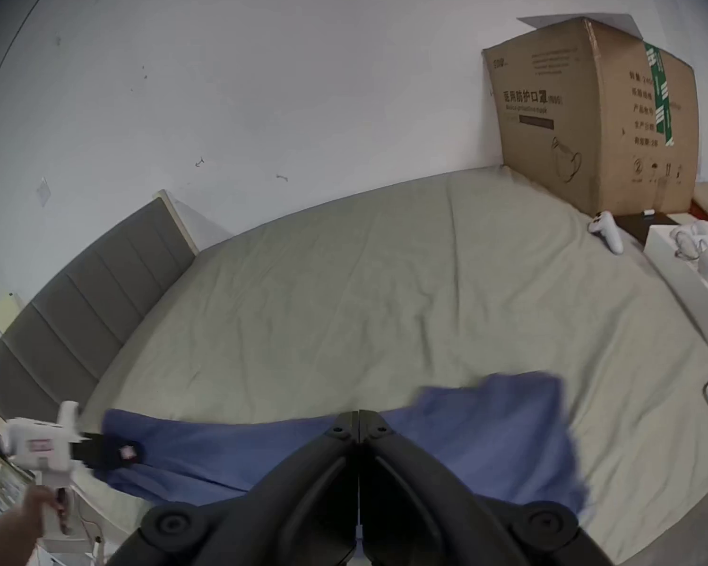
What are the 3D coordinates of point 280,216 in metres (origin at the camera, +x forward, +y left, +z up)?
(1.168, 0.333, 0.305)

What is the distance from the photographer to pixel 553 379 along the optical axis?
0.822 feet

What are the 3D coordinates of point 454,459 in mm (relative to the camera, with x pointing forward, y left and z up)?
(219, -103, -177)

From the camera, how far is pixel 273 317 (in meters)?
0.525

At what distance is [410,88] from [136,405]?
4.243 ft

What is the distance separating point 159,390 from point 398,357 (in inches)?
19.82

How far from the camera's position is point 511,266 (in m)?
0.439

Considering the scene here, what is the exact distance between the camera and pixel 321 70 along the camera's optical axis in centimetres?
81.2

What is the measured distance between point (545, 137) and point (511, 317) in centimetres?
65.9

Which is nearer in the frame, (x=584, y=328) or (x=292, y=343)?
(x=584, y=328)

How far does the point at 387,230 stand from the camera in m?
0.690

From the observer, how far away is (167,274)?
0.997m

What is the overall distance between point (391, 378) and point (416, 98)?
1012 mm

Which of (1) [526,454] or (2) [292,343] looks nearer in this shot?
(1) [526,454]

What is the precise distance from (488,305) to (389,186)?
2.540 ft

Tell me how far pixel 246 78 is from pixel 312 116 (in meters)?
0.327

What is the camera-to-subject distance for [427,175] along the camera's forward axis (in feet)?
3.435

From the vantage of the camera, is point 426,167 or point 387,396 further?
point 426,167

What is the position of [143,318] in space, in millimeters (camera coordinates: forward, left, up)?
(812, 798, -119)

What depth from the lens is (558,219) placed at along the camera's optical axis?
1.696 feet

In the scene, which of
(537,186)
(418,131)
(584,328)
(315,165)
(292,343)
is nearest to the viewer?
(584,328)

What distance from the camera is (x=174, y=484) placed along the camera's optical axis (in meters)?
0.250

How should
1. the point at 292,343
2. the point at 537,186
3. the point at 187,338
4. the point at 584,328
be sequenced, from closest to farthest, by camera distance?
the point at 584,328, the point at 292,343, the point at 187,338, the point at 537,186
